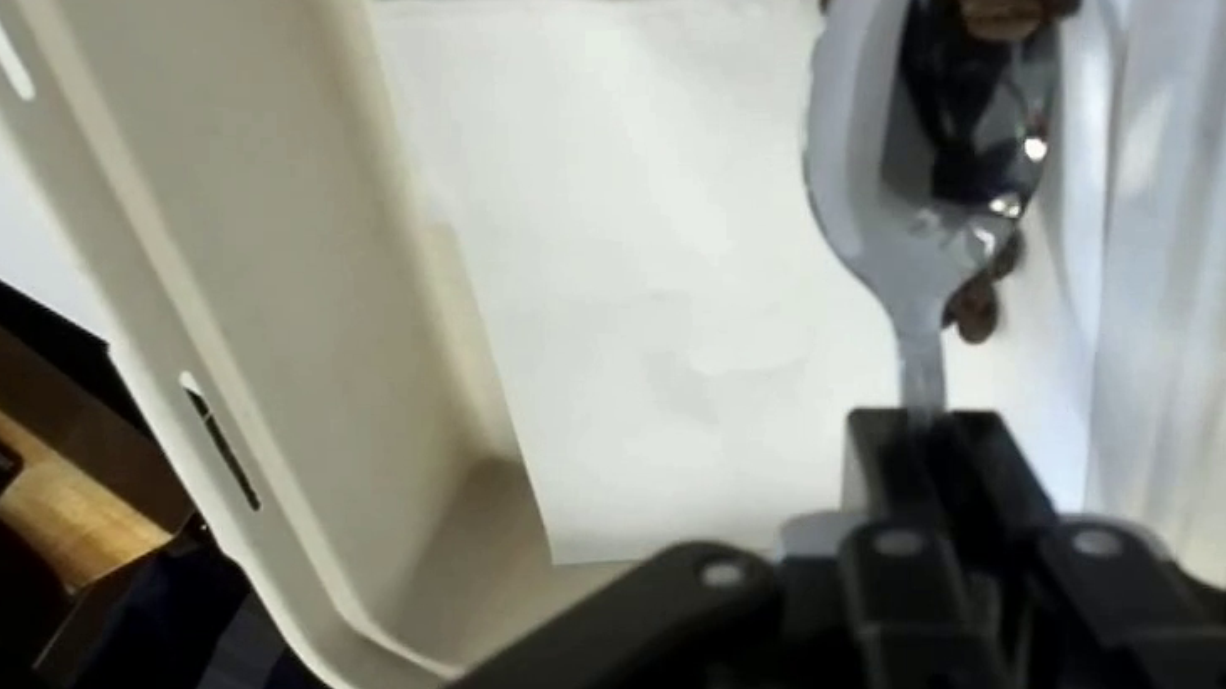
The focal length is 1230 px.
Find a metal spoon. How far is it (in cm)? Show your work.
Pixel: (928, 128)
Edges: (806, 138), (1047, 159)
Span in the image = √((1047 − 806)² + (159 − 138)²) = 242 px
Physical span ≈ 3.4 cm
Depth = focal length × physical span / span in the image = 1230 × 3.4 / 242 = 17.3 cm
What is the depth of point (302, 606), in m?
0.245
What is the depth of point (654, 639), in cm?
10.9
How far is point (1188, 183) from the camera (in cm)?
17.4
